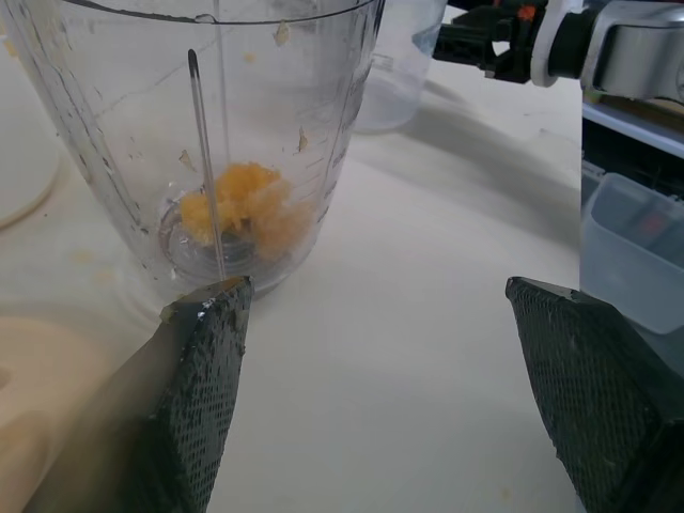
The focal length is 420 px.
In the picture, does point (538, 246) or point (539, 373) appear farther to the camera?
point (538, 246)

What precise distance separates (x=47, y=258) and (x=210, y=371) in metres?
0.22

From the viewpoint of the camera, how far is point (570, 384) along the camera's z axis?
74mm

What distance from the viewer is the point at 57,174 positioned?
0.27 meters

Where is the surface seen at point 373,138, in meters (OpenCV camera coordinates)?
(0.028, -0.100, 0.360)

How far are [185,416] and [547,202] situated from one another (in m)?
0.35

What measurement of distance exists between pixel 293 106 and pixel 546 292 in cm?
8.6

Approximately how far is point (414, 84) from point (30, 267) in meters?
0.30

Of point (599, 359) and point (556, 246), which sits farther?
point (556, 246)

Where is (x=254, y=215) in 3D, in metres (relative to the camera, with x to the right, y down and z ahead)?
(-0.032, -0.016, 0.162)

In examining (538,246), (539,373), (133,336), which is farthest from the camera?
(538,246)

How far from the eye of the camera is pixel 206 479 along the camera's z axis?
0.225 feet

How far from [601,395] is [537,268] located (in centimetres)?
24.6

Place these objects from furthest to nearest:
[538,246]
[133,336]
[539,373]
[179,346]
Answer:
[538,246] > [133,336] > [539,373] > [179,346]

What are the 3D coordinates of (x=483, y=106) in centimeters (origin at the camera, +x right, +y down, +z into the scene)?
(14.7, -15.4, 43.4)

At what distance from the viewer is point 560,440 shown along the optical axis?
0.08m

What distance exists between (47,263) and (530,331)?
250mm

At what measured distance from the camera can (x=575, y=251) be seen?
0.31 m

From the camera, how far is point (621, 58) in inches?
11.28

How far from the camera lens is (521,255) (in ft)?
0.98

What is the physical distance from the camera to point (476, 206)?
32.5 cm

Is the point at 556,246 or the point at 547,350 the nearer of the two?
the point at 547,350

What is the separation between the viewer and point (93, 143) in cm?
11.3
